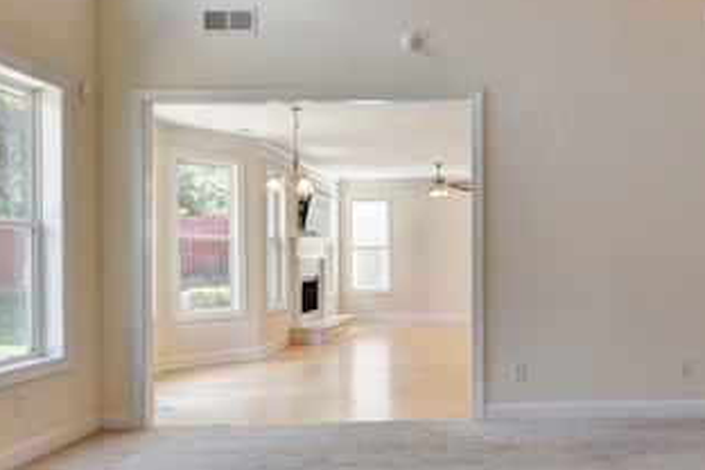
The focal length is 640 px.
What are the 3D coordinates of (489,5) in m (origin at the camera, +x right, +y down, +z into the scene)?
(0.98, -1.61, 4.44)

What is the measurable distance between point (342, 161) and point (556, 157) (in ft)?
18.7

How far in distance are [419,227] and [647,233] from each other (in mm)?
7458

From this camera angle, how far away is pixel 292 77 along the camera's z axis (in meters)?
4.67

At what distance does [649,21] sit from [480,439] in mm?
3099

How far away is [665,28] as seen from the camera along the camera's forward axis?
420 cm

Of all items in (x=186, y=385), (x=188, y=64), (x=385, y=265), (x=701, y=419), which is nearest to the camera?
(x=701, y=419)

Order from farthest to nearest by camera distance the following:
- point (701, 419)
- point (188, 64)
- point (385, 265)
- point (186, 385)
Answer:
point (385, 265) → point (186, 385) → point (188, 64) → point (701, 419)

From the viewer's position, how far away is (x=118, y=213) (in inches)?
191

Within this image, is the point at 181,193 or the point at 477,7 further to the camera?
the point at 181,193

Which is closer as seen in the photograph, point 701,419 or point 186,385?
point 701,419

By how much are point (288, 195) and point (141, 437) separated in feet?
16.0

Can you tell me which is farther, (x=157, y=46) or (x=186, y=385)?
(x=186, y=385)

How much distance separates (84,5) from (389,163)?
223 inches

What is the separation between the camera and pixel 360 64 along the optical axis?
4.59m

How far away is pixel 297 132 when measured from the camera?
751 centimetres

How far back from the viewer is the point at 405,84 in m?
4.55

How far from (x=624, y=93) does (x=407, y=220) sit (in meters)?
7.50

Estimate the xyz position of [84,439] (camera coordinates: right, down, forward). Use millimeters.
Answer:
(-1667, 1333, 4567)

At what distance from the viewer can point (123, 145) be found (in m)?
4.88

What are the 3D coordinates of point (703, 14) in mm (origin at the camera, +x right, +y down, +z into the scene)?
(2484, -1568, 4158)

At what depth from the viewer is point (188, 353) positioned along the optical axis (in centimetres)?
745

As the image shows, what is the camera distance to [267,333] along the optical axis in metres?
8.21
